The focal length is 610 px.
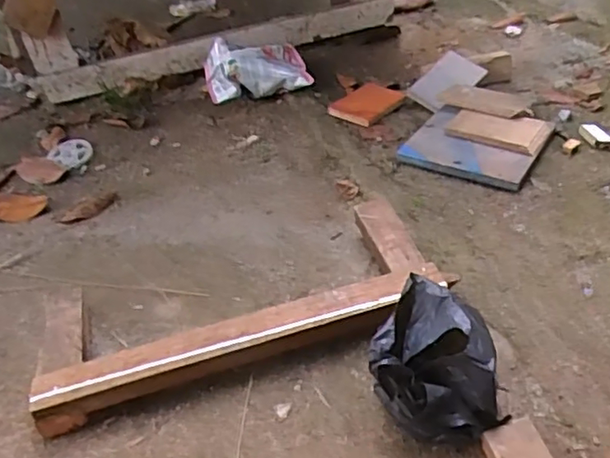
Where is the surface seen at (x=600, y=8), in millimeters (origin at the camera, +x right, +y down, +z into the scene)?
(826, -616, 1653)

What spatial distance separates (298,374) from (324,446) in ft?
0.378

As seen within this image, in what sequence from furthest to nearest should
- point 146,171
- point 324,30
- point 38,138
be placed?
point 324,30 > point 38,138 > point 146,171

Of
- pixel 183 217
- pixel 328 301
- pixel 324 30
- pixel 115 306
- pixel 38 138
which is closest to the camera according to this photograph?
pixel 328 301

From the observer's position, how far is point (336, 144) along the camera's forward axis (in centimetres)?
127.8

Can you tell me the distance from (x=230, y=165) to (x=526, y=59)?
0.805m

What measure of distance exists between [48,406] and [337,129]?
2.616ft

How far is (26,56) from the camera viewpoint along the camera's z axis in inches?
59.33

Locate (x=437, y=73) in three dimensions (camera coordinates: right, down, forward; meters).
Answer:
(0.308, -0.361, 1.397)

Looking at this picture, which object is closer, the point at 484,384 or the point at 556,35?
the point at 484,384

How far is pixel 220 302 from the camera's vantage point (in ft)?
3.269

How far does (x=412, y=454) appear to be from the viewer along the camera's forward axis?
0.738 m

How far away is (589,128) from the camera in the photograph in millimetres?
1204

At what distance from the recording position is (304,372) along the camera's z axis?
2.798ft

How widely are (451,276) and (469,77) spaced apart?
63.7 centimetres

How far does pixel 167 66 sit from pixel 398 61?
614 millimetres

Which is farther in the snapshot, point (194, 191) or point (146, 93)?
point (146, 93)

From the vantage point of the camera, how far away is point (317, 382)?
83.8cm

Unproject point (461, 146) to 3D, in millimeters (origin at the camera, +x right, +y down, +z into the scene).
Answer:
(306, -162, 1174)

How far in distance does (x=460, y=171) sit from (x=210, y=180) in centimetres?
51.7

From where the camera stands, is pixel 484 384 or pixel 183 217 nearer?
pixel 484 384

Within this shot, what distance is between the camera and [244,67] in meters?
1.423

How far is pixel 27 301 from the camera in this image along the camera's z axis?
3.402ft
